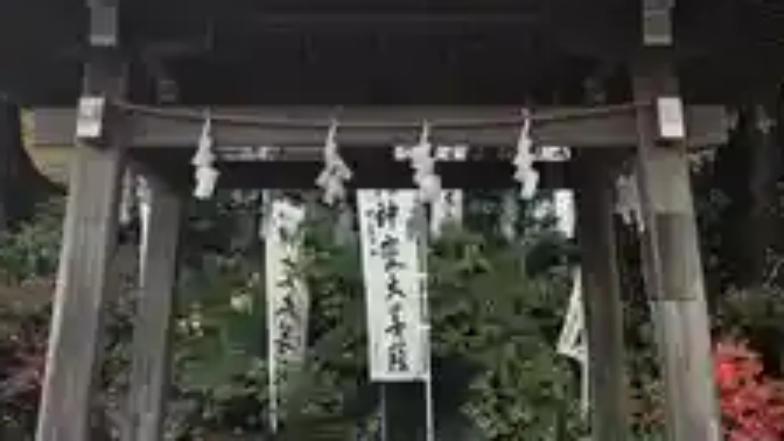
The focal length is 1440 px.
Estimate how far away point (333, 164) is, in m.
5.428
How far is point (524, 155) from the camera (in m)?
5.316
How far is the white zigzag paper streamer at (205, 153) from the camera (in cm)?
539.3
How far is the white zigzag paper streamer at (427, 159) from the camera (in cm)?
538.3
